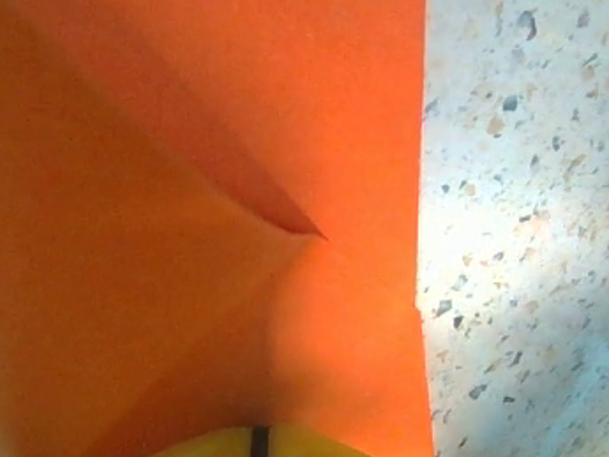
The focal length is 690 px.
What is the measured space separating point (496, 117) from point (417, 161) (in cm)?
1.5

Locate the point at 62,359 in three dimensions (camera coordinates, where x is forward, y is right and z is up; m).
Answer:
(0.067, -0.024, -0.013)

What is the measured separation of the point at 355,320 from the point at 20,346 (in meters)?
0.043

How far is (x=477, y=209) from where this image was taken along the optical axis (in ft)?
0.329

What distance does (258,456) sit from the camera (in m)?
0.079

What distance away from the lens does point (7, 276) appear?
0.196 ft

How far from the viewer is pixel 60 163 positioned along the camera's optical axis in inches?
2.30

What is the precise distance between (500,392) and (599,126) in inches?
2.02

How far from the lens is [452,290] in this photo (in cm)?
10.6

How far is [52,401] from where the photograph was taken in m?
0.068

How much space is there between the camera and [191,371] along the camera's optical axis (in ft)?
0.254

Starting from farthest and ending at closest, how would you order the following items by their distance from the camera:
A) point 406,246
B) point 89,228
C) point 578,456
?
point 578,456 → point 406,246 → point 89,228

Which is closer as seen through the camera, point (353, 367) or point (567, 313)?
point (353, 367)

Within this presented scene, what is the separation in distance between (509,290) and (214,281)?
2.36 inches

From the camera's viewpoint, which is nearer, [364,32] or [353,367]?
[364,32]

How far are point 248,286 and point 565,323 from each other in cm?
7.9

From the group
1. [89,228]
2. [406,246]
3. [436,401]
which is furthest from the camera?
[436,401]

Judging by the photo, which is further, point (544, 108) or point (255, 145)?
point (544, 108)

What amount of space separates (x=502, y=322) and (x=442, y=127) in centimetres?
4.5

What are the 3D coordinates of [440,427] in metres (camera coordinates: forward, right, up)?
(0.123, 0.023, -0.035)

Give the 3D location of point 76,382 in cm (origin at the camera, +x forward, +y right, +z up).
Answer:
(6.9, -2.3, -1.6)

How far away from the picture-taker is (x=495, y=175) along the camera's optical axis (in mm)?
100

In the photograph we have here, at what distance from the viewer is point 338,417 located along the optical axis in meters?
0.097
